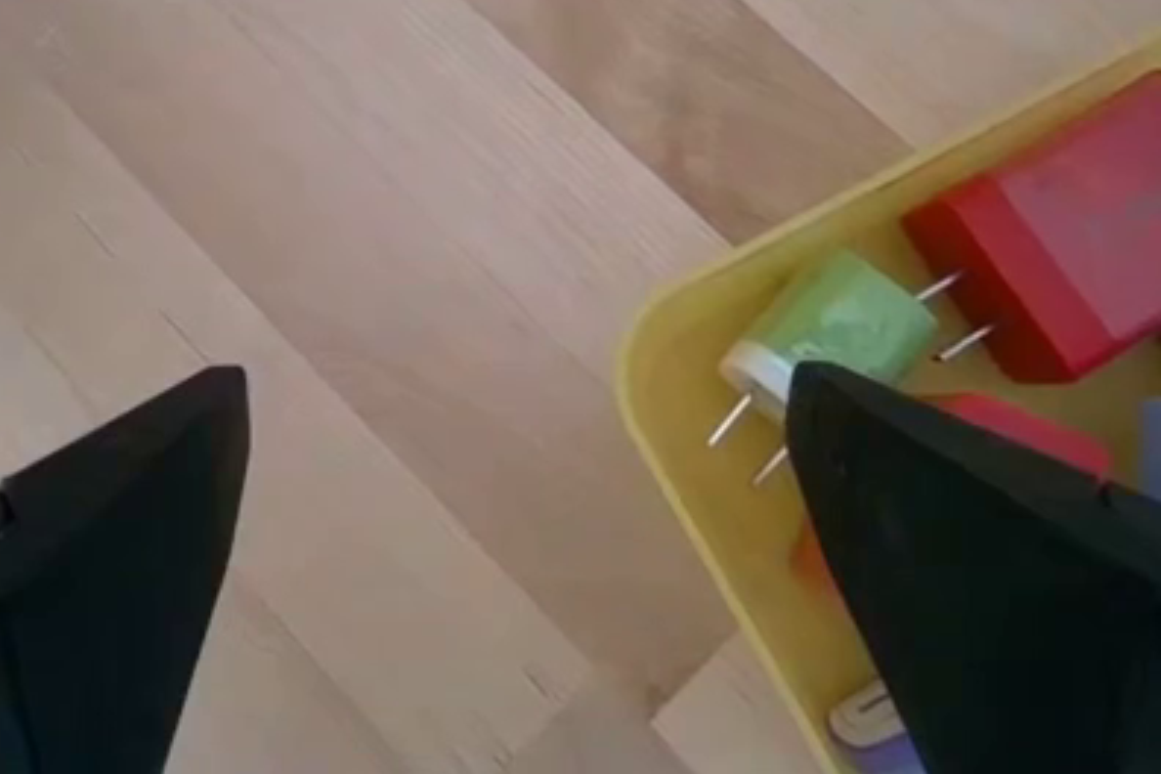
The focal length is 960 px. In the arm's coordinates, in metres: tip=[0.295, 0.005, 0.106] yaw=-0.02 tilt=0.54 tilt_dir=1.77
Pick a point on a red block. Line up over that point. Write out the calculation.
Red block: at (1106, 221)
Spot straight below the gripper: (555, 412)
Error right in the picture ≈ 0.112 m
Error up in the picture ≈ 0.038 m
Picture right, in the arm's axes = (cos(yaw), sin(yaw)) = (cos(-0.02), sin(-0.02)) = (1.000, -0.020)
Picture up, in the arm's axes = (-sin(yaw), cos(yaw)) = (0.020, 1.000)
Move = error right × picture right + error up × picture up = 0.112 × (1.000, -0.020) + 0.038 × (0.020, 1.000) = (0.113, 0.036) m
Goal = tip + move = (0.295, 0.005) + (0.113, 0.036) = (0.408, 0.041) m
Length of the move = √(0.113² + 0.036²) = 0.119 m
Already lined up (within 0.02 m)? 0.119 ≥ 0.02, so no
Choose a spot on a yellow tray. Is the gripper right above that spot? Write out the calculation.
Yellow tray: at (681, 411)
Spot straight below the gripper: (555, 412)
Error right in the picture ≈ 0.029 m
Error up in the picture ≈ 0.000 m
Picture right, in the arm's axes = (cos(yaw), sin(yaw)) = (cos(-0.02), sin(-0.02)) = (1.000, -0.020)
Picture up, in the arm's axes = (-sin(yaw), cos(yaw)) = (0.020, 1.000)
Move = error right × picture right + error up × picture up = 0.029 × (1.000, -0.020) + 0.000 × (0.020, 1.000) = (0.029, -0.001) m
Goal = tip + move = (0.295, 0.005) + (0.029, -0.001) = (0.324, 0.004) m
Length of the move = √(0.029² + (-0.001)²) = 0.029 m
Lined up (within 0.02 m)? 0.029 ≥ 0.02, so no
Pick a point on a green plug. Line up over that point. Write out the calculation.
Green plug: at (828, 335)
Spot straight below the gripper: (555, 412)
Error right in the picture ≈ 0.056 m
Error up in the picture ≈ 0.015 m
Picture right, in the arm's axes = (cos(yaw), sin(yaw)) = (cos(-0.02), sin(-0.02)) = (1.000, -0.020)
Picture up, in the arm's axes = (-sin(yaw), cos(yaw)) = (0.020, 1.000)
Move = error right × picture right + error up × picture up = 0.056 × (1.000, -0.020) + 0.015 × (0.020, 1.000) = (0.056, 0.014) m
Goal = tip + move = (0.295, 0.005) + (0.056, 0.014) = (0.351, 0.019) m
Length of the move = √(0.056² + 0.014²) = 0.058 m
Already lined up (within 0.02 m)? 0.058 ≥ 0.02, so no
